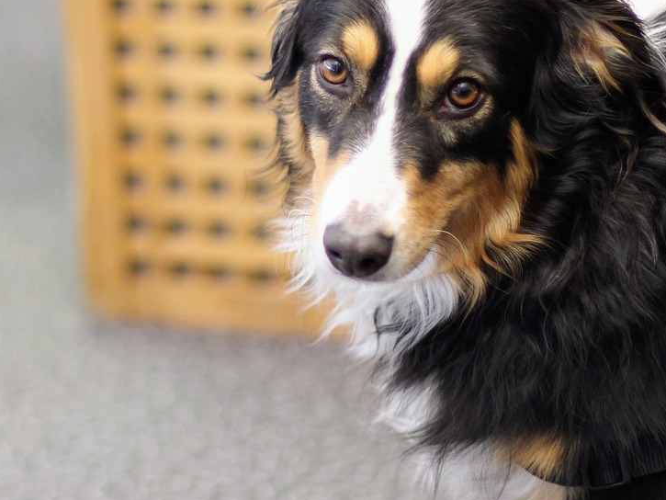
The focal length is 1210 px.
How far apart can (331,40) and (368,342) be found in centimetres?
43

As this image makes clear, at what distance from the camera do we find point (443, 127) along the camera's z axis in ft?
4.69

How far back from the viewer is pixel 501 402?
4.80ft

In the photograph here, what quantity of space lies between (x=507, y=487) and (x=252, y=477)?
0.75 meters

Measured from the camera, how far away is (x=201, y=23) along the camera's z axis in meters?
2.37

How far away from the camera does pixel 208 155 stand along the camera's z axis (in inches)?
97.2

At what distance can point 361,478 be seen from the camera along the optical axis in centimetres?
219

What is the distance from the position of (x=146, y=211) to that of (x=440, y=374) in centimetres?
115

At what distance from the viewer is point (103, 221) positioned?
252 cm

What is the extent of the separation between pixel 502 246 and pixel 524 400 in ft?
0.60

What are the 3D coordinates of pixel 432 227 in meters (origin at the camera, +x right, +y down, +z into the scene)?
(0.12, -0.03, 1.43)

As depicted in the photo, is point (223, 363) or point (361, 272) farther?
point (223, 363)

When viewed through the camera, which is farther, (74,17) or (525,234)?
(74,17)

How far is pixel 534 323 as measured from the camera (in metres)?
1.47

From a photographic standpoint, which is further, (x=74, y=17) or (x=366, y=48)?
(x=74, y=17)

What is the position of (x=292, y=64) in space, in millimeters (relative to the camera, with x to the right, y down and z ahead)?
(-53, -246, 1596)

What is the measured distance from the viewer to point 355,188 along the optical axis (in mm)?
1386

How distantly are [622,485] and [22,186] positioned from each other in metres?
2.09

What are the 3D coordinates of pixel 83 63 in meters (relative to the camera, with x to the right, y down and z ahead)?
(-0.51, -0.38, 2.40)

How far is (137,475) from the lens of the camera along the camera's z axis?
7.15 feet

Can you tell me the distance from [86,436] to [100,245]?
1.47ft
